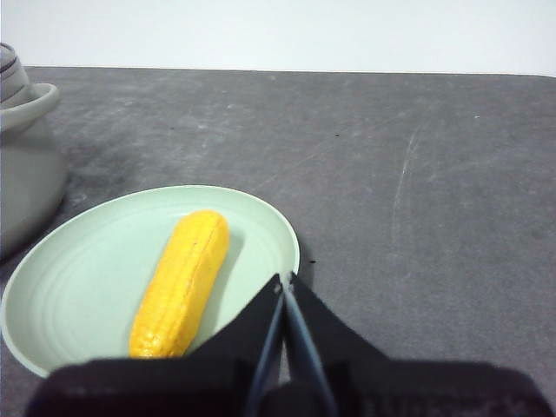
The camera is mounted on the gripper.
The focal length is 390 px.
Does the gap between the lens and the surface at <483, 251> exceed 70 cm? no
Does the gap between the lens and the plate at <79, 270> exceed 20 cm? yes
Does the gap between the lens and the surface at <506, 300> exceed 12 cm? yes
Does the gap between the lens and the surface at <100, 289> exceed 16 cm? yes
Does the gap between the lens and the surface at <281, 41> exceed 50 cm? yes
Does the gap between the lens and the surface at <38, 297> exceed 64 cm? no
